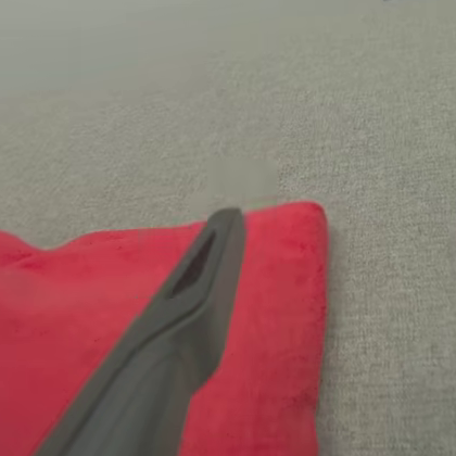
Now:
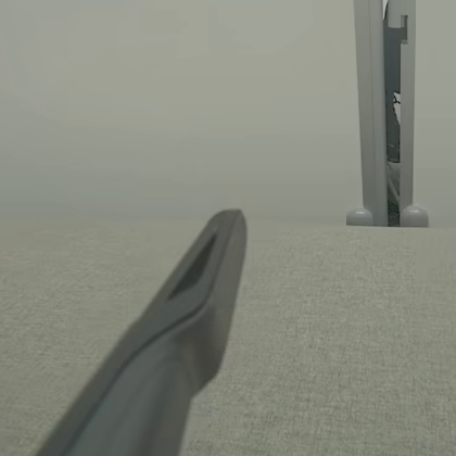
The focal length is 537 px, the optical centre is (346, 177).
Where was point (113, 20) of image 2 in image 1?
out of view
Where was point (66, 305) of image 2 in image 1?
[82, 133]
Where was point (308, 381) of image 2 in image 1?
[322, 132]
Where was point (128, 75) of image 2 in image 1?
out of view
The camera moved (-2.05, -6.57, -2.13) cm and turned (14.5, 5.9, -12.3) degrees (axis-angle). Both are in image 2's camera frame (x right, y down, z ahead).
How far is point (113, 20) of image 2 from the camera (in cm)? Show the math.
In image 1: out of view, so can't triangulate
Estimated depth ≈ 66.7 cm
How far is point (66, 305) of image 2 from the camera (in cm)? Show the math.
In image 1: (82, 133)
Lens distortion: small
With the camera's turn undone = (82, 133) rotated by (-14.5, -5.9, 12.3) degrees = (12, 205)
Parallax in y = 205 − 305 = -100 px
Pixels from centre = 205 − 177 = 28 px
Depth = (focal length × move down − pixels from centre × move ahead) ÷ parallax = (537 × (-6.57) − 28 × (-2.13)) ÷ (-100) = (-3528.09 − (-59.64)) ÷ (-100) = -3468.45 ÷ (-100) = 34.7 cm
